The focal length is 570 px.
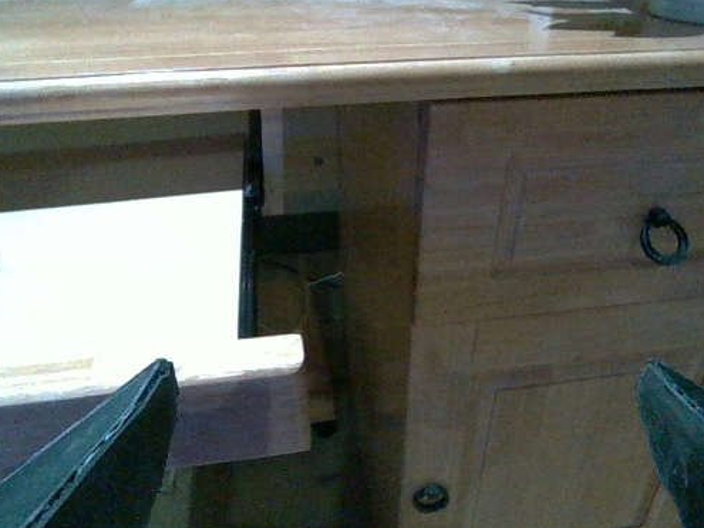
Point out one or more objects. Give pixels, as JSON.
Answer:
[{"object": "ring handle", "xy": [664, 235]}]

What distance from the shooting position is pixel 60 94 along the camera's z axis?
34.3cm

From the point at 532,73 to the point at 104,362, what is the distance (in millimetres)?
312

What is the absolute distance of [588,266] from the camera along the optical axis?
0.48 metres

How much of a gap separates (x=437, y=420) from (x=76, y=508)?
0.53 meters

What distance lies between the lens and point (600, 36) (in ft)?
1.42

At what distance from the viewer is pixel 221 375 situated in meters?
0.20

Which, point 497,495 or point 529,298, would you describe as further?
point 497,495

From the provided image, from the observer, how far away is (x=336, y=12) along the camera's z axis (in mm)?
569

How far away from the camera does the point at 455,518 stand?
0.66m

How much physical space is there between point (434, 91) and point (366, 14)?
0.22 meters

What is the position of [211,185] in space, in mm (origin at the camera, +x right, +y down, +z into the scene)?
(-92, -51, 371)

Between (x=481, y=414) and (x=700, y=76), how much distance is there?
35.6 cm

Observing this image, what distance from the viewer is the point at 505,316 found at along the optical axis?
0.50 metres

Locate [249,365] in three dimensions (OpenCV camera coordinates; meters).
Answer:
(-0.037, 0.036, 0.204)

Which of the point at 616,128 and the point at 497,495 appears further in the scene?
the point at 497,495

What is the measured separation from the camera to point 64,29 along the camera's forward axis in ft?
1.65

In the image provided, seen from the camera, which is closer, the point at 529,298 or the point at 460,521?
the point at 529,298
